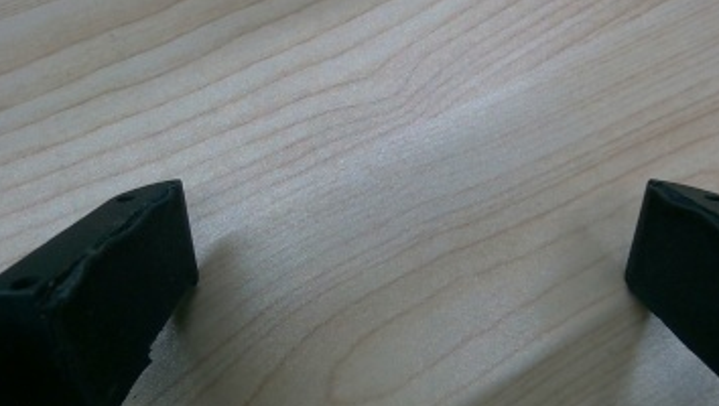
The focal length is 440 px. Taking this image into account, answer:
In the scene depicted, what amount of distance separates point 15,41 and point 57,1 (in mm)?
17

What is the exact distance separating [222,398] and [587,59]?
123 millimetres

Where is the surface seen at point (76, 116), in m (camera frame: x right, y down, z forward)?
(-0.072, -0.022, 0.115)

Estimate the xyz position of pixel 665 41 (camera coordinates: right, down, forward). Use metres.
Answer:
(0.087, -0.046, 0.120)

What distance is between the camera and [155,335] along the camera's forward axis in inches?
2.96

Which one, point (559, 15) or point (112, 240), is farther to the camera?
point (559, 15)

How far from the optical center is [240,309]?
9.5 centimetres

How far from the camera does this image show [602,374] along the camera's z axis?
87 mm

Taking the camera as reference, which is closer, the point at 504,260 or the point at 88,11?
the point at 504,260

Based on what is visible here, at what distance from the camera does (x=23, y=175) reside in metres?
0.109

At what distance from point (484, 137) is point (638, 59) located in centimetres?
5.2

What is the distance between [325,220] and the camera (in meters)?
0.102

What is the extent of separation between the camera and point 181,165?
0.109 meters

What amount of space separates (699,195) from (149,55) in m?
0.130

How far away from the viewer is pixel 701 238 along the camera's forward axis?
65 mm

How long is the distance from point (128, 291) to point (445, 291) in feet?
0.197

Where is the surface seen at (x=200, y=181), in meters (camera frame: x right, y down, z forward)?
(-0.038, -0.005, 0.107)

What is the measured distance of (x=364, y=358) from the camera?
0.295ft

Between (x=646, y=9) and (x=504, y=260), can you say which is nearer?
(x=504, y=260)

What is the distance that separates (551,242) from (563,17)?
6.9 cm

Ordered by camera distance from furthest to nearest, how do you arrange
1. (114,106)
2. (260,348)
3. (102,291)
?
(114,106) → (260,348) → (102,291)

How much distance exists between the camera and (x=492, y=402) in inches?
3.37

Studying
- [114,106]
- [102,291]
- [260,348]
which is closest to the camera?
[102,291]
